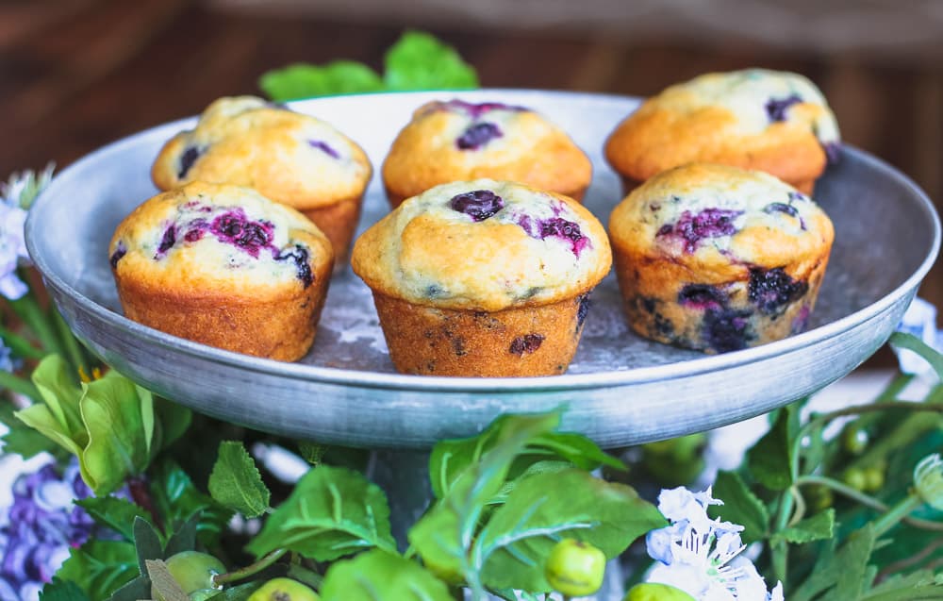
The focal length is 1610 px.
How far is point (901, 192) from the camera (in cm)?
59.4
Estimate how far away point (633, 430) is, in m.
0.461
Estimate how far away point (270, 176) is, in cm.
60.3
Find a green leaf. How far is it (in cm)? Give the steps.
Location: (554, 522)
Edge pixels: (471, 556), (641, 499)
Apparent span = sqrt((641 - 471)^2 + (556 - 499)^2) = 179 px
True span ≈ 4.8 cm
Distance from the camera = focal length * true span / apparent span = 1610 * 4.8 / 179 = 43.2 cm
